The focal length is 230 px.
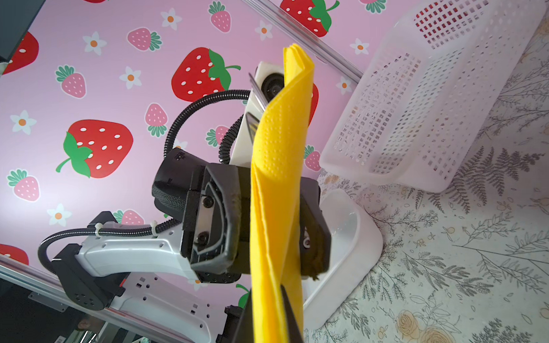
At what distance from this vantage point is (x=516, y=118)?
0.289 metres

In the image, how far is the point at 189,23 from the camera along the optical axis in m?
0.712

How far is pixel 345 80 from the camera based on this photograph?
845 millimetres

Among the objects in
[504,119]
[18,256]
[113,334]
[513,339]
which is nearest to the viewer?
[513,339]

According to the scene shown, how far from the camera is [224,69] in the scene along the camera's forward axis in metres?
0.739

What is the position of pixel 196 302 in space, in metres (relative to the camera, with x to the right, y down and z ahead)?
(-0.149, 0.232, 0.425)

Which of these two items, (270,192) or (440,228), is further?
(440,228)

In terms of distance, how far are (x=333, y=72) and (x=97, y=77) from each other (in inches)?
30.25

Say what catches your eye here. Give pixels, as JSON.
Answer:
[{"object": "smooth white tray", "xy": [351, 239]}, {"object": "white perforated basket", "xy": [439, 88]}]

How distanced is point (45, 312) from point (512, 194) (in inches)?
45.06

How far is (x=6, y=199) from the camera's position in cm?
62.2

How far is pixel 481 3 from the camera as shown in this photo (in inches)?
14.63

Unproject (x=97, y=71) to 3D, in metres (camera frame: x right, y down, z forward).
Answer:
(-0.530, -0.280, 0.660)

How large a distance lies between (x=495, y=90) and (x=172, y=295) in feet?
1.898

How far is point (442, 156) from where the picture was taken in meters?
0.298

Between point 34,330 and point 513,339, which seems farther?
point 34,330

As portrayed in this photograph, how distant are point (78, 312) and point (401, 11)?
1273mm

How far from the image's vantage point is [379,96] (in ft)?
1.667
